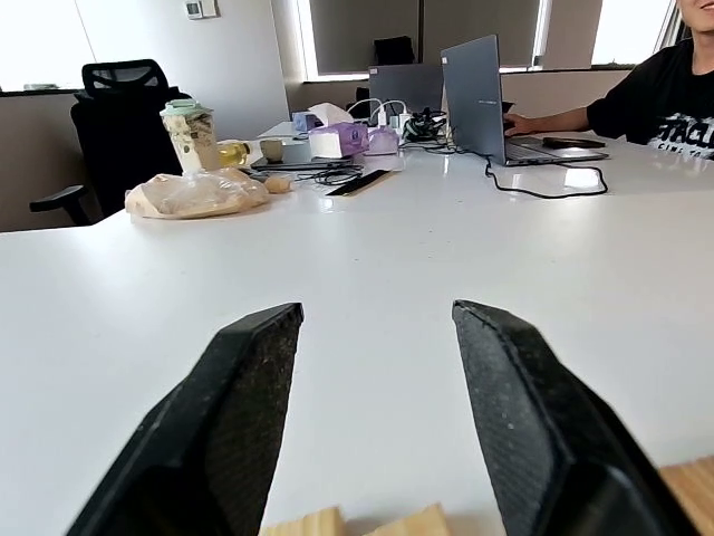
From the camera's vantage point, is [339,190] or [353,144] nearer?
[339,190]

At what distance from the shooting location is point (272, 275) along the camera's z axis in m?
0.365

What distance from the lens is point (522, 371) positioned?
0.062 m

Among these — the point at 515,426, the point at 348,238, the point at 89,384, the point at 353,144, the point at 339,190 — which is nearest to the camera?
the point at 515,426

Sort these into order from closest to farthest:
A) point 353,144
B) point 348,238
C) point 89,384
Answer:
1. point 89,384
2. point 348,238
3. point 353,144

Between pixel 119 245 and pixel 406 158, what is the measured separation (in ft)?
2.308

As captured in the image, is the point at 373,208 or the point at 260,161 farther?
the point at 260,161

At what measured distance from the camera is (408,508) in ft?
0.508

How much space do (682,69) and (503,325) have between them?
48.90 inches

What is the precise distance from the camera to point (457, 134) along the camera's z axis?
970mm

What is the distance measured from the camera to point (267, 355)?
7.6 cm

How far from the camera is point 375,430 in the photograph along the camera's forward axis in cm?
19.3

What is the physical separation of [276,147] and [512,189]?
57.9cm

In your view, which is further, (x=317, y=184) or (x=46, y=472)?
(x=317, y=184)

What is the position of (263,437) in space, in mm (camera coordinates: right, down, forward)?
(-22, 31, 72)

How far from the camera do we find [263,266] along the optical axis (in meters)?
0.385

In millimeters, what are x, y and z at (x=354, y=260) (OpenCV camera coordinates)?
(-14, -33, 390)

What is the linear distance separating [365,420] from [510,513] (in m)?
0.140

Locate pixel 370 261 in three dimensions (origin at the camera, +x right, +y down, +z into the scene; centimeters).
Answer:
(0.5, -3.1, 38.6)

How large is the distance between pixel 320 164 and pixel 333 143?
2.53 inches

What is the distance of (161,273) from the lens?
377 mm

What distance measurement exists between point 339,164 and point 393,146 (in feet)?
0.680

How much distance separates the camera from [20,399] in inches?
8.63
